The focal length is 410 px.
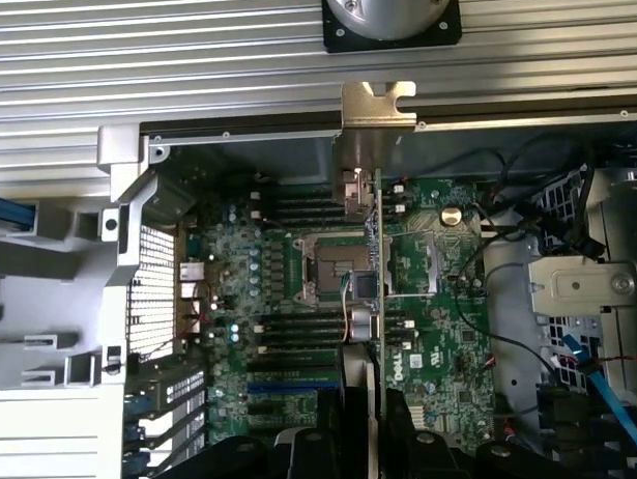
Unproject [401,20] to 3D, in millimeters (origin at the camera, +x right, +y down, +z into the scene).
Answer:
(91, -241, 445)

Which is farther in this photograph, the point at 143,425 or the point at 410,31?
the point at 410,31

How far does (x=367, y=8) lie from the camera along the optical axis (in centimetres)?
43.8

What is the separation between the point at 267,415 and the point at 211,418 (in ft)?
0.188

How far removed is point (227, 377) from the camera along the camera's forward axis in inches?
16.26

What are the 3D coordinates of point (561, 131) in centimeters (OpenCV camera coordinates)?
(17.7, -7.9, 29.3)

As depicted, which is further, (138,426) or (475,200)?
(475,200)

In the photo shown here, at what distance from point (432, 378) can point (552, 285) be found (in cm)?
14.6

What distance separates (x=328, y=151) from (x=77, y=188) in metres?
0.323

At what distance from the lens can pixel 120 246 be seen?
0.980 ft

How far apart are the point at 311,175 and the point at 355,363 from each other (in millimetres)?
305

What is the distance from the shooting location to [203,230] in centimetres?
43.5

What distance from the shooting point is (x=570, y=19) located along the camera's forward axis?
0.464 metres

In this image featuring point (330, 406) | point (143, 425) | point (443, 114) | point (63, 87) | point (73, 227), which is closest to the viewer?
point (330, 406)

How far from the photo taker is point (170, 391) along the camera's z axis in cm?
32.5

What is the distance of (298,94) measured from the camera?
475mm

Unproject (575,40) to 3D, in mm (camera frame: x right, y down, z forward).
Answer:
(293, -227, 460)

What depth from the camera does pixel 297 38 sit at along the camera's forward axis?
0.488 meters

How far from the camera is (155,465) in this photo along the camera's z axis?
0.990ft

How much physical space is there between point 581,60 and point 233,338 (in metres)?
0.490

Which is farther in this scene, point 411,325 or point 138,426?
point 411,325

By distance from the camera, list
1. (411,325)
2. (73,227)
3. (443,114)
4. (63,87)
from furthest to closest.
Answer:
1. (63,87)
2. (73,227)
3. (411,325)
4. (443,114)
